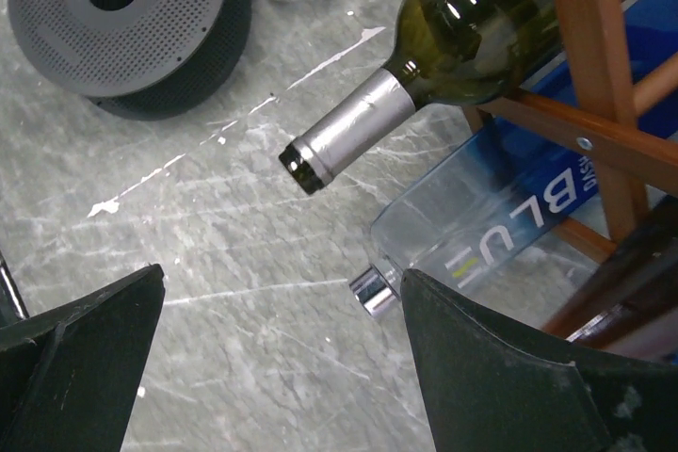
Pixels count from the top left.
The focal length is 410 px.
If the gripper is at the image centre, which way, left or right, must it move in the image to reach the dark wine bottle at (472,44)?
right

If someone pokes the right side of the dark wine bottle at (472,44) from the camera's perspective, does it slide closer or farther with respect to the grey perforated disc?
closer

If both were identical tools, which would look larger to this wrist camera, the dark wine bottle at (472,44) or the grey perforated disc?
the dark wine bottle

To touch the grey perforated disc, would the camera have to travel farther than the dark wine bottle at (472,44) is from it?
yes

